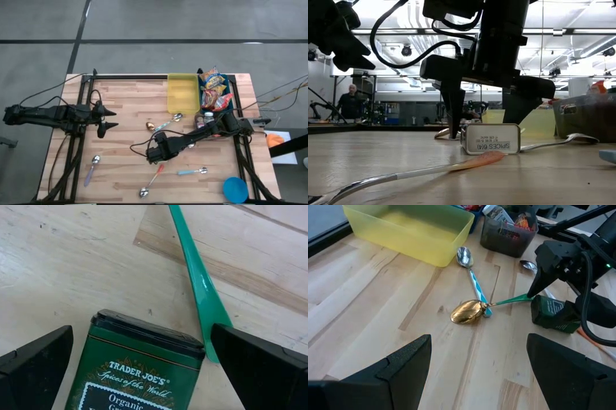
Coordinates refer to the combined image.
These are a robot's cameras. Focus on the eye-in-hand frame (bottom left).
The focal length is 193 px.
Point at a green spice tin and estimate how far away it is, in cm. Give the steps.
Pixel: (139, 371)
Endpoints: (81, 357), (192, 391)
Size in pixels = √((192 − 81)² + (391 − 357)²) = 116 px
True size ≈ 5.4 cm
Distance = focal length × true size ÷ size in pixels = 193 × 5.4 ÷ 116 = 9.0 cm
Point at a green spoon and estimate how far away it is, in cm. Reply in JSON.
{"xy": [200, 286], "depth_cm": 11.5}
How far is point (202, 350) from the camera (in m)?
0.090
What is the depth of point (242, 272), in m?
0.116
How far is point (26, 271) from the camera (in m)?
0.122
